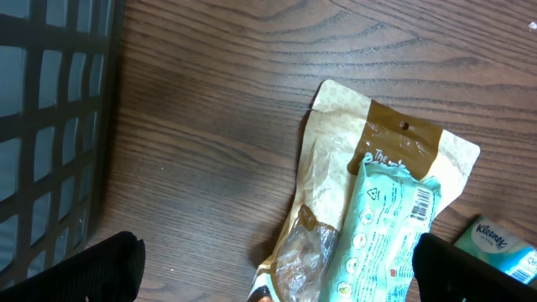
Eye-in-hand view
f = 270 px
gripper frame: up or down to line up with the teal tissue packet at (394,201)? down
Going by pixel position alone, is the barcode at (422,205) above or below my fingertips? above
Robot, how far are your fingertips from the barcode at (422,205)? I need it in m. 0.168 metres
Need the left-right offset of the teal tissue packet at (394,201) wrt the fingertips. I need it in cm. right by 9.5 centimetres
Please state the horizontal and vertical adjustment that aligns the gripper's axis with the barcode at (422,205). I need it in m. right by 0.120 metres and down by 0.059 metres
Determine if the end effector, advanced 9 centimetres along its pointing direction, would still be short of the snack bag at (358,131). yes
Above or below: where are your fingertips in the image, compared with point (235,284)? above
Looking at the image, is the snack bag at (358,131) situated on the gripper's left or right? right
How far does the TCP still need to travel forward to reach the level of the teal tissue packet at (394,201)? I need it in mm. 97 millimetres
